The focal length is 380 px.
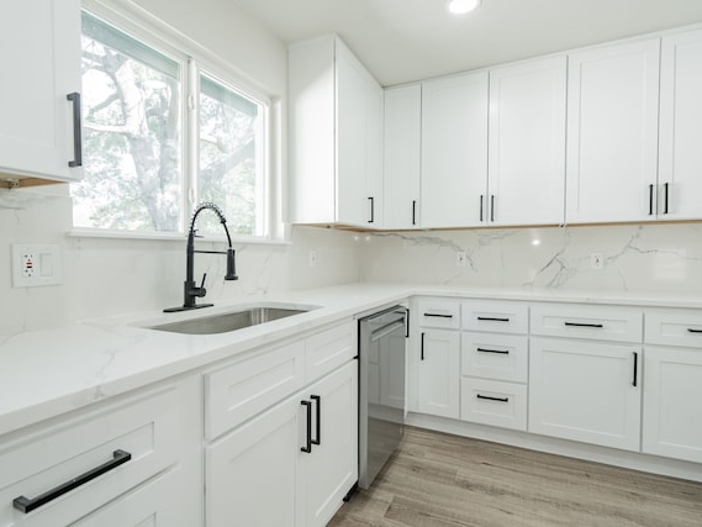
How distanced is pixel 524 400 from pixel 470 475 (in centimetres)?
58

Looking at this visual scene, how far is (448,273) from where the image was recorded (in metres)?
3.06

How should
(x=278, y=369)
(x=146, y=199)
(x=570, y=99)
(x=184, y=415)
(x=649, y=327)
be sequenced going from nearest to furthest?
1. (x=184, y=415)
2. (x=278, y=369)
3. (x=146, y=199)
4. (x=649, y=327)
5. (x=570, y=99)

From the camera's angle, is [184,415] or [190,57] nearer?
[184,415]

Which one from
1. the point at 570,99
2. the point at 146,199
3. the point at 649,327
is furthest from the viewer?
the point at 570,99

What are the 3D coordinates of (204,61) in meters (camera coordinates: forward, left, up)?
(1.79, 0.70, 0.96)

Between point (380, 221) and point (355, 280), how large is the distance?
2.15 ft

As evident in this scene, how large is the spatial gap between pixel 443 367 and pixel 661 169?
1.73m

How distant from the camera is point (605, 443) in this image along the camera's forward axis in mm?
2143

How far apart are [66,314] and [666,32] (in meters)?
3.28

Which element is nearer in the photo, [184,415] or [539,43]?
[184,415]

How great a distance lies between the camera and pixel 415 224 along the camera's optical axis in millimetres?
2878

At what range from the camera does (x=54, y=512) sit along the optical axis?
2.09 ft

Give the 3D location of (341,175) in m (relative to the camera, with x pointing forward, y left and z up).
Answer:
(2.30, 0.06, 0.53)

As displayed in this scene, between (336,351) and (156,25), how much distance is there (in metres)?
1.54

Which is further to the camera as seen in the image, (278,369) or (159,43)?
(159,43)

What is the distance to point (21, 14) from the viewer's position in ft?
2.71

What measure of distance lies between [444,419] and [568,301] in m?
1.07

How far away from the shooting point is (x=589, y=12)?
2.07m

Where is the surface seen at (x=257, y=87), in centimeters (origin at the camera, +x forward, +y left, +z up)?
(216, 53, 100)

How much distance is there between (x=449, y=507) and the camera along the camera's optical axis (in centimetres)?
177

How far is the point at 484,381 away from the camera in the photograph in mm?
2395

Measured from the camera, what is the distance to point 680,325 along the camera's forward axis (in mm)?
1996
